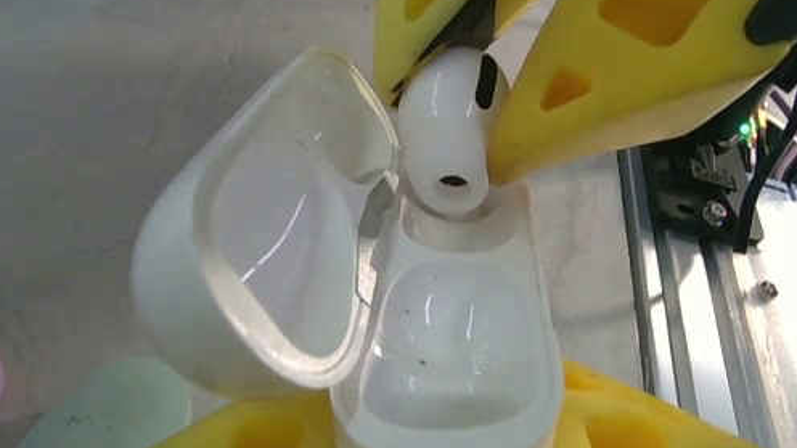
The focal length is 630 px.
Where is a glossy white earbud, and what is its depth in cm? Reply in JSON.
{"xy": [450, 132], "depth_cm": 7.7}
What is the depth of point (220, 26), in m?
0.39
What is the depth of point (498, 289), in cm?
7.1
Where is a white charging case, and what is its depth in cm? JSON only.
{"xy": [444, 368], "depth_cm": 6.2}
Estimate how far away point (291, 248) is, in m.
0.06
